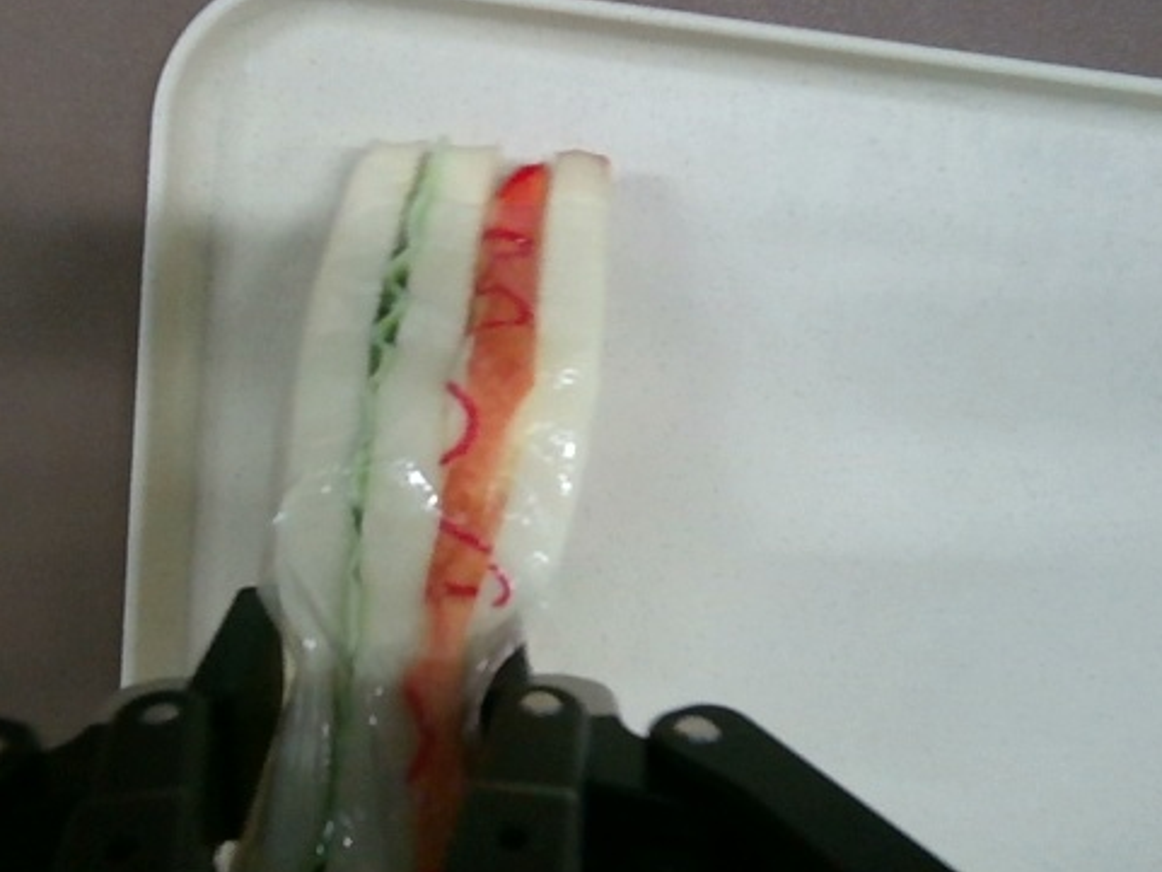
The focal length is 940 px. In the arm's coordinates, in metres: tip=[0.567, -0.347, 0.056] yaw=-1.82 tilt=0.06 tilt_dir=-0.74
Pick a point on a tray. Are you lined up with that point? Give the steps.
Tray: at (880, 392)
Spot straight below the gripper: (432, 631)
Offset right in the image ≈ 0.099 m
Offset up in the image ≈ 0.031 m
Image right, in the arm's axes = (cos(yaw), sin(yaw)) = (cos(-1.82), sin(-1.82)) = (-0.247, -0.969)
Image up, in the arm's axes = (-sin(yaw), cos(yaw)) = (0.969, -0.247)
Move = offset right × image right + offset up × image up = 0.099 × (-0.247, -0.969) + 0.031 × (0.969, -0.247) = (0.006, -0.104) m
New position = tip + move = (0.567, -0.347) + (0.006, -0.104) = (0.573, -0.451) m
Length of the move = √(0.006² + (-0.104)²) = 0.104 m
Lined up (within 0.02 m)? 0.104 ≥ 0.02, so no
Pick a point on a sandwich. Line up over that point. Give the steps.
Sandwich: at (448, 464)
Spot straight below the gripper: (432, 631)
Offset right in the image ≈ 0.004 m
Offset up in the image ≈ 0.037 m
Image right, in the arm's axes = (cos(yaw), sin(yaw)) = (cos(-1.82), sin(-1.82)) = (-0.247, -0.969)
Image up, in the arm's axes = (-sin(yaw), cos(yaw)) = (0.969, -0.247)
Move = offset right × image right + offset up × image up = 0.004 × (-0.247, -0.969) + 0.037 × (0.969, -0.247) = (0.035, -0.013) m
New position = tip + move = (0.567, -0.347) + (0.035, -0.013) = (0.602, -0.360) m
Length of the move = √(0.035² + (-0.013)²) = 0.037 m
Lined up before the move (within 0.02 m)? 0.037 ≥ 0.02, so no
